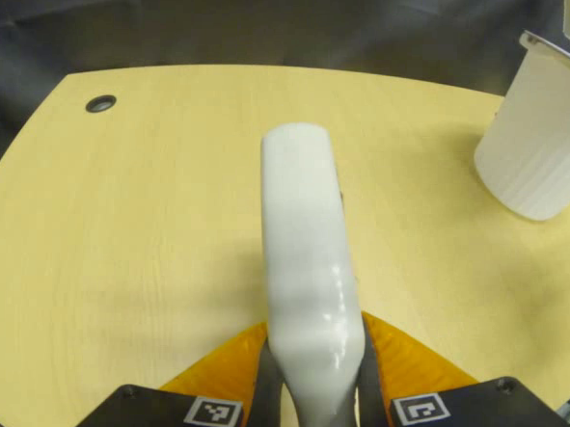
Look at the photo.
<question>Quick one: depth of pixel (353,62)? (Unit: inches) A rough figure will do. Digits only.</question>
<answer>25</answer>
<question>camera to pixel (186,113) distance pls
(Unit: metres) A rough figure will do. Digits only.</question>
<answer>0.46</answer>
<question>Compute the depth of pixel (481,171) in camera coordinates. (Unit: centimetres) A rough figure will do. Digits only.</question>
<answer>44</answer>
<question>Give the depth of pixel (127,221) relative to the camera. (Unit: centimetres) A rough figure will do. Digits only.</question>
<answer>32</answer>
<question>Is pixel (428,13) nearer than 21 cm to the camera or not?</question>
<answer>nope</answer>
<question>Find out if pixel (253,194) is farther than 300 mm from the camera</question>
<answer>yep</answer>
